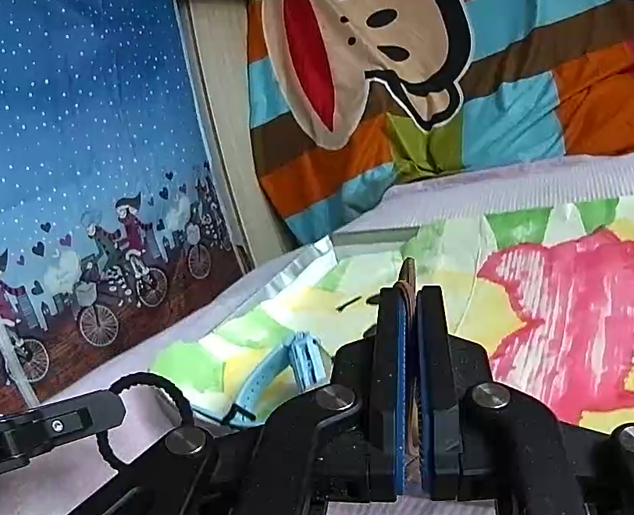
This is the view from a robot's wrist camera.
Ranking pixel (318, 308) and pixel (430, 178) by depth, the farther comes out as pixel (430, 178).
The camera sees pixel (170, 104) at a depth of 116 centimeters.
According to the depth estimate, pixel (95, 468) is 26 centimeters from the camera.
